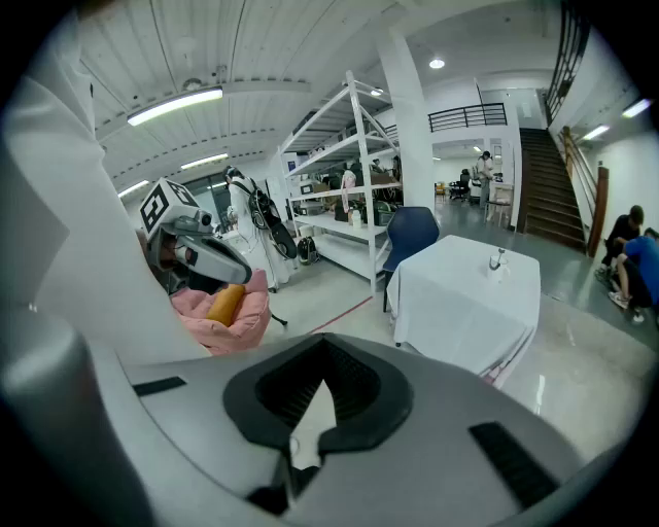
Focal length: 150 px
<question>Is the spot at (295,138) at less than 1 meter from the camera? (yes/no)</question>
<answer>No.</answer>
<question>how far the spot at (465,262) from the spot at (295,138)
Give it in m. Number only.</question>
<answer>2.33</answer>
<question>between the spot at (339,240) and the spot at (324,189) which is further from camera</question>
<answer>spot at (339,240)</answer>
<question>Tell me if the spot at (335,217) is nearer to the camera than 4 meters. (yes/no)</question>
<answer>Yes.</answer>
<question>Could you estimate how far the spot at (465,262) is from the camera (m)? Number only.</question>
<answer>0.64</answer>
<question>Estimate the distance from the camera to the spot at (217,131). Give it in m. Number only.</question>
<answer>2.33</answer>
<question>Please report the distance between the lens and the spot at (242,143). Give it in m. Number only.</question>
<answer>3.35</answer>
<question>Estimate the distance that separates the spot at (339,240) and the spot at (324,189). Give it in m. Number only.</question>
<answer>0.97</answer>
